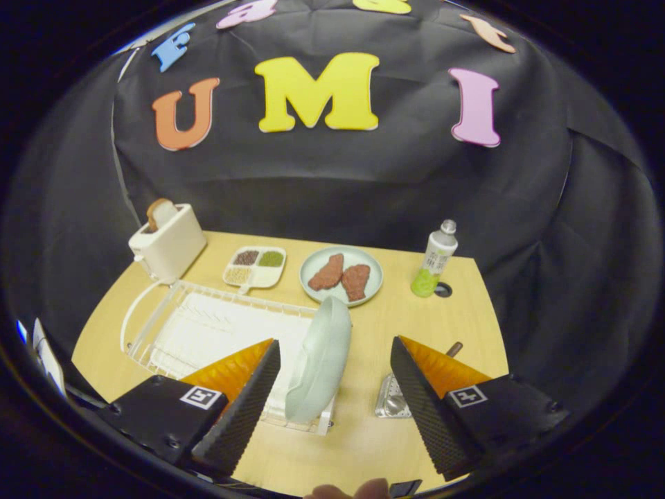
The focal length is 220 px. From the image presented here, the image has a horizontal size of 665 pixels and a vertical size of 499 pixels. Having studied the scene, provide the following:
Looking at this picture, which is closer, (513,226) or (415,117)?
(415,117)

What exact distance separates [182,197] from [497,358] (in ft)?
3.838

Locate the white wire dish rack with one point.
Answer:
(199,325)

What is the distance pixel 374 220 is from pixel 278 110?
51.7 centimetres

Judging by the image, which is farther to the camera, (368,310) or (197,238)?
(197,238)

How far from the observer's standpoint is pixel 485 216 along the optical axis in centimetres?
64.1

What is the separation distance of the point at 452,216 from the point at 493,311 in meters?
0.392

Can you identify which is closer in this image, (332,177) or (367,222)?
(332,177)

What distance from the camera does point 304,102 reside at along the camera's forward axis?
0.495 metres

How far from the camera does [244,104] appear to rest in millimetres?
490

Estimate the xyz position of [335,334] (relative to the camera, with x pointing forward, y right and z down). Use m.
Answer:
(0.214, 0.003, 0.099)

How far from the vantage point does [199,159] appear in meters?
0.621

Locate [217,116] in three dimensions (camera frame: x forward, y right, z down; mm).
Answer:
(512, -370, -488)

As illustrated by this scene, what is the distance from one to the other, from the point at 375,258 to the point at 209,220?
67.3 cm

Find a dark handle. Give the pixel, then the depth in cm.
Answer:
(454, 349), 23.6 cm

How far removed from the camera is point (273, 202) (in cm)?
73.6

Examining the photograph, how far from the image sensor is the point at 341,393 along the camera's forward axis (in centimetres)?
31.1

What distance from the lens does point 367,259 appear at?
0.597 metres

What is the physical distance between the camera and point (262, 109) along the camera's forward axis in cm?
51.0
